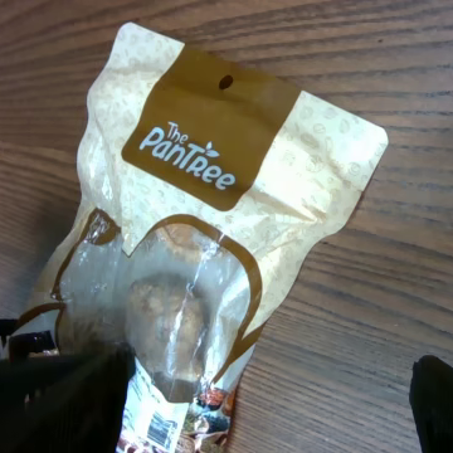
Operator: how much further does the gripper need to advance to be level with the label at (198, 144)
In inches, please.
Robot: Approximately 4.7 in
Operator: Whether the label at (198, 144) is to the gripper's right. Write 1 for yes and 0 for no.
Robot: 0
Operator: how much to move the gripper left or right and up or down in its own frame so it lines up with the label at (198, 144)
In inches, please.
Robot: Left by 1.4 in, up by 1.0 in
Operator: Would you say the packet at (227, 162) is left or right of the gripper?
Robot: Left
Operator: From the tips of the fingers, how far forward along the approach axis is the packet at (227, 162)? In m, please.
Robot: Approximately 0.110 m
